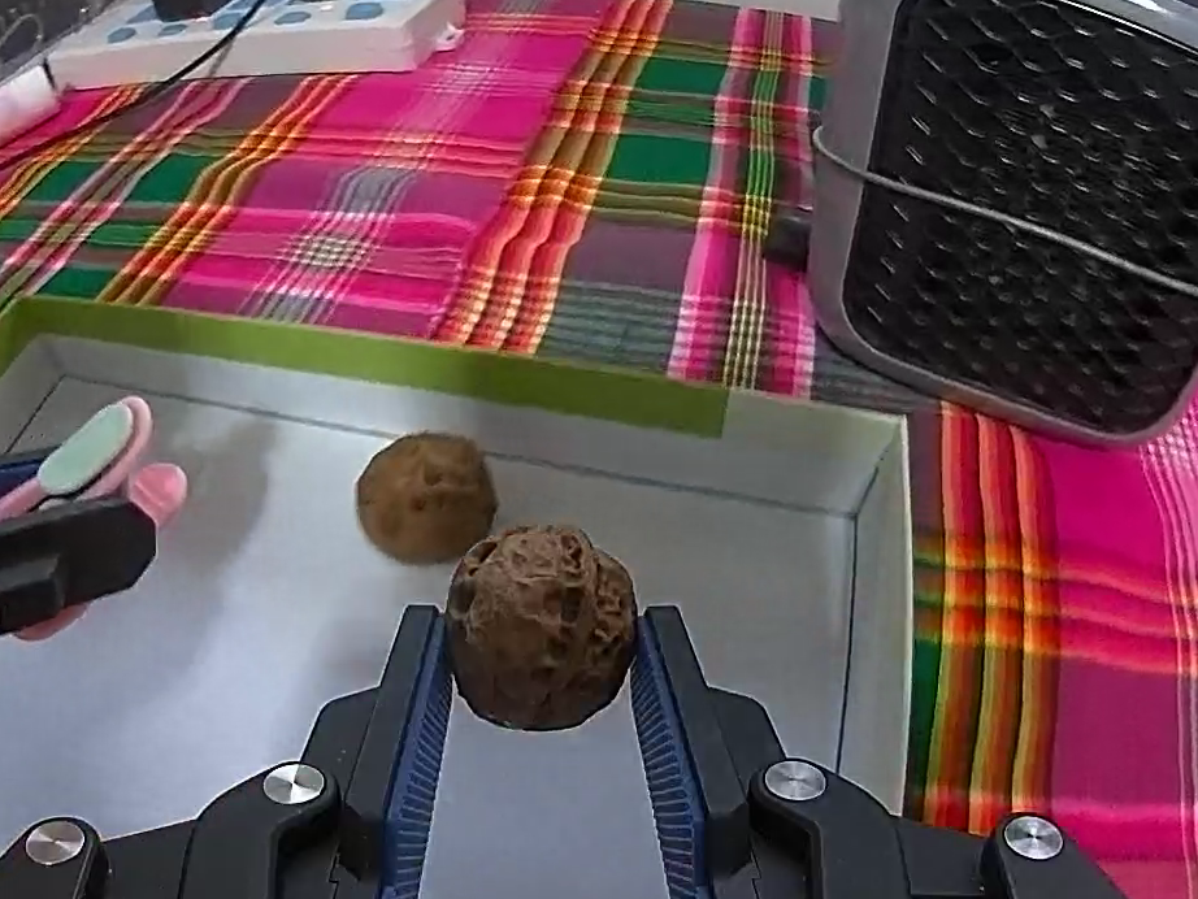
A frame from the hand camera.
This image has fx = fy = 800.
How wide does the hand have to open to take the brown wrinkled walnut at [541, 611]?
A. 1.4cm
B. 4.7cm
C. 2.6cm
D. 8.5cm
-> C
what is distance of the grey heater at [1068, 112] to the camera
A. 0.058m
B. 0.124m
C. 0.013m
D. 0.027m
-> B
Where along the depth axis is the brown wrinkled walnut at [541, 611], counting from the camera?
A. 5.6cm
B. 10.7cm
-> B
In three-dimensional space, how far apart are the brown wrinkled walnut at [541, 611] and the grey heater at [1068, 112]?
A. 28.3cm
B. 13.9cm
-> B
